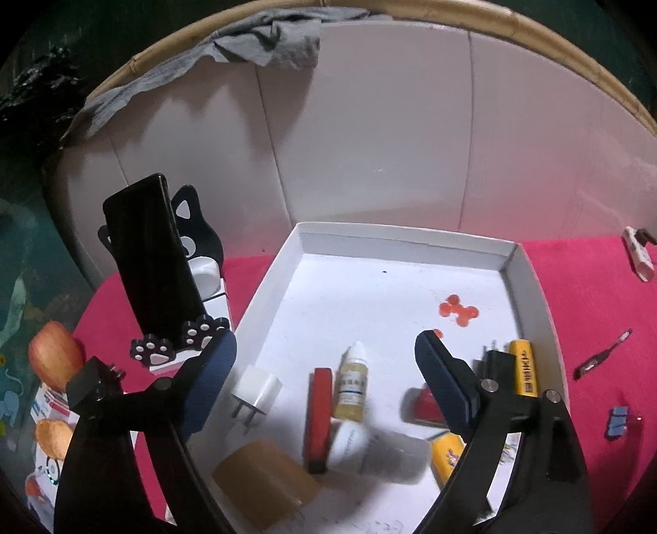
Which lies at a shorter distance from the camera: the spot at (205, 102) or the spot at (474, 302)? spot at (205, 102)
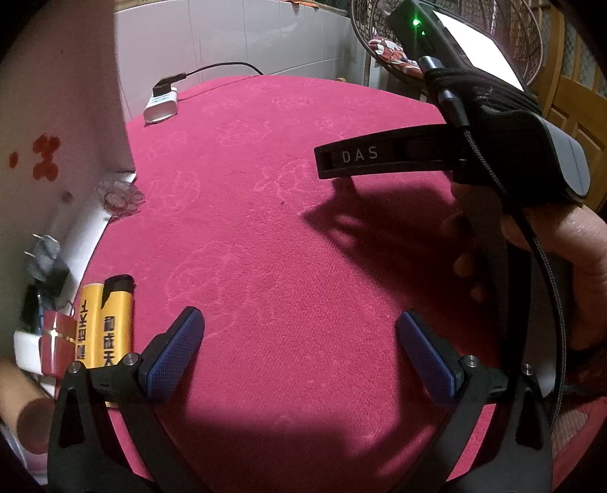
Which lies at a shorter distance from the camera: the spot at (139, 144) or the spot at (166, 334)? spot at (166, 334)
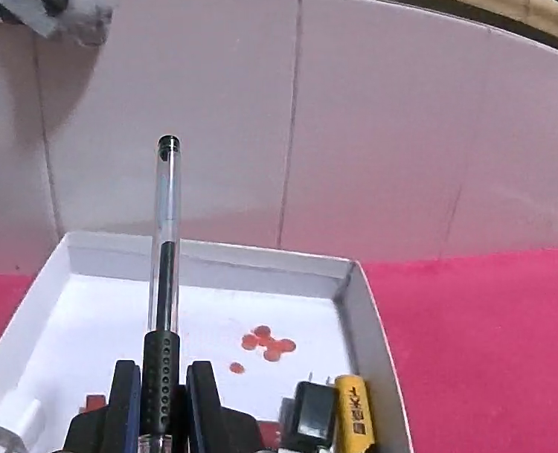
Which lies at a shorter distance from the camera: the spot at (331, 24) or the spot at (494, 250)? spot at (331, 24)
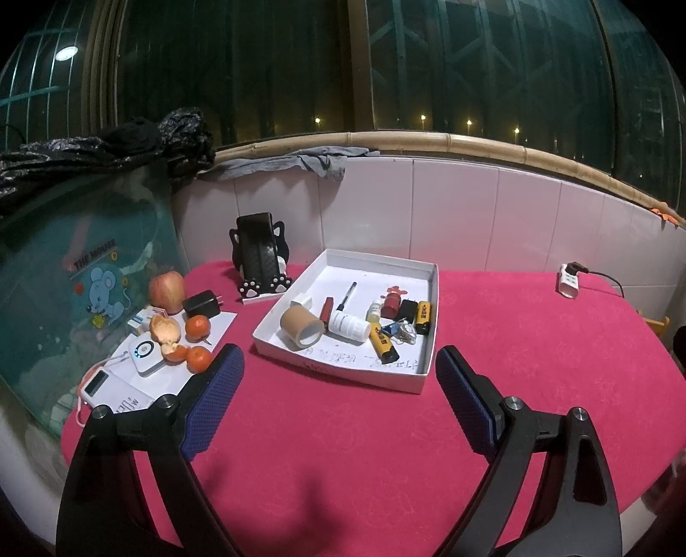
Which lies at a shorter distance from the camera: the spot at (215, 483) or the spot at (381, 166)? spot at (215, 483)
